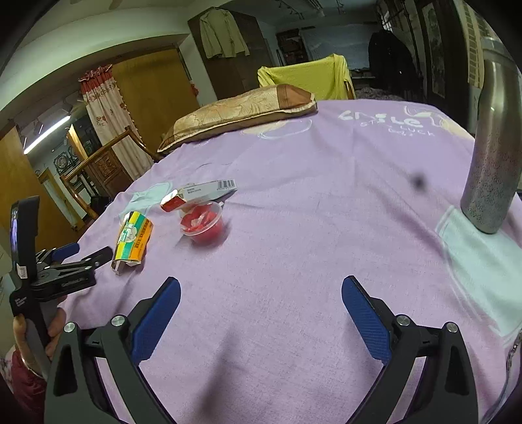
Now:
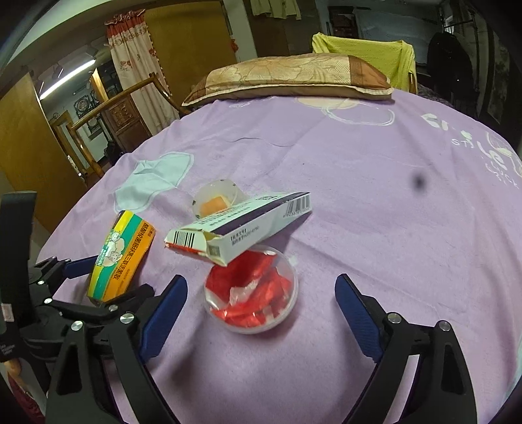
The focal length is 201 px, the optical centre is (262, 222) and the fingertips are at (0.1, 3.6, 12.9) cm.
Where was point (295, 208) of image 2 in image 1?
[223, 185]
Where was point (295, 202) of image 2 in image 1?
[222, 182]
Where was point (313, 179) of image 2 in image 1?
[242, 176]
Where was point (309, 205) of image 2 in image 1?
[234, 185]
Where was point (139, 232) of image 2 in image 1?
[144, 224]
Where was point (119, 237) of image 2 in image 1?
[133, 226]
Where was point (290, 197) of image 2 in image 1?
[219, 180]
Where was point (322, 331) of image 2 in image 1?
[242, 236]
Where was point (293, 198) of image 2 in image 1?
[221, 180]
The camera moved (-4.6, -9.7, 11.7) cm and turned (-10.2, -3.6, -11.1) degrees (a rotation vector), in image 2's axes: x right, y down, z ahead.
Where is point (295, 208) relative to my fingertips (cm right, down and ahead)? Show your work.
In image 1: (223, 185)
Lens distortion: small
Without the rotation = (223, 185) rotated by (10.2, 3.6, 11.1) degrees = (246, 141)
Parallax in y = 141 - 208 = -67 px
Pixels from centre = 141 - 222 = -81 px
Depth = (focal length × move down - pixels from centre × move ahead) / parallax = (201 × (-9.7) - (-81) × 11.7) / (-67) = (-1949.7 - (-947.7)) / (-67) = -1002 / (-67) = 15.0 cm
Right of the camera = (x - centre x) × depth / focal length = (295 - 262) × 15.0 / 201 = 2.5 cm
Down from the camera = (y - centre y) × depth / focal length = (208 - 222) × 15.0 / 201 = -1.0 cm
Offset = (right, down, depth) - fingertips = (2.5, -1.0, 15.0) - (0.1, 3.6, 12.9) = (2.4, -4.6, 2.1) cm
If I closed now, would that point be between the fingertips? no
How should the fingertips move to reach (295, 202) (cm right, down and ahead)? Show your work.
In image 1: (222, 182)
Lens distortion: small
Without the rotation = (222, 182) rotated by (10.2, 3.6, 11.1) degrees = (245, 138)
Parallax in y = 138 - 202 = -64 px
Pixels from centre = 138 - 222 = -84 px
Depth = (focal length × move down - pixels from centre × move ahead) / parallax = (201 × (-9.7) - (-84) × 11.7) / (-64) = (-1949.7 - (-982.8)) / (-64) = -966.9 / (-64) = 15.1 cm
Right of the camera = (x - centre x) × depth / focal length = (295 - 262) × 15.1 / 201 = 2.5 cm
Down from the camera = (y - centre y) × depth / focal length = (202 - 222) × 15.1 / 201 = -1.5 cm
Offset = (right, down, depth) - fingertips = (2.5, -1.5, 15.1) - (0.1, 3.6, 12.9) = (2.4, -5.1, 2.2) cm
If I closed now, would that point be between the fingertips? no
